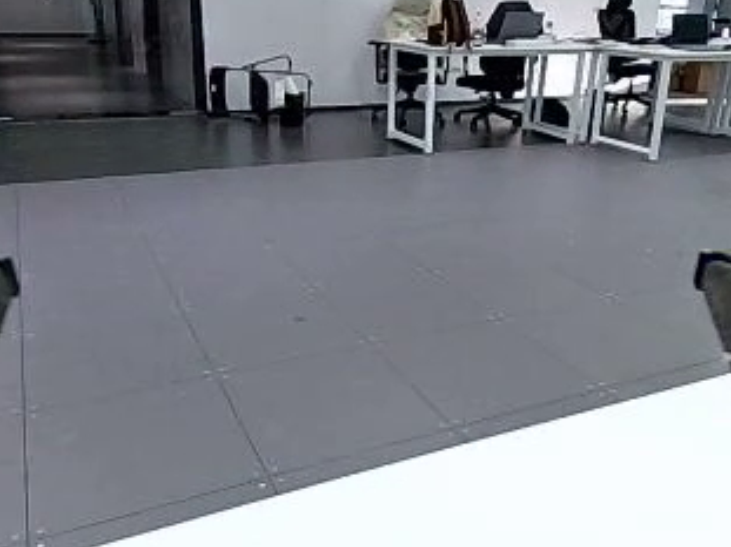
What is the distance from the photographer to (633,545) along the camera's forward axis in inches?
17.69

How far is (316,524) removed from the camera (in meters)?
0.465

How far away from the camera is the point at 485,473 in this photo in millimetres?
514

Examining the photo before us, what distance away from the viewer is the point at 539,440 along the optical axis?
55.5 centimetres

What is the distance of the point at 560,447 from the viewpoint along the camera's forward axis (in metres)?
0.548

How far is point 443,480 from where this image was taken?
50.8 centimetres

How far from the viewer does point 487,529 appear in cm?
46.2
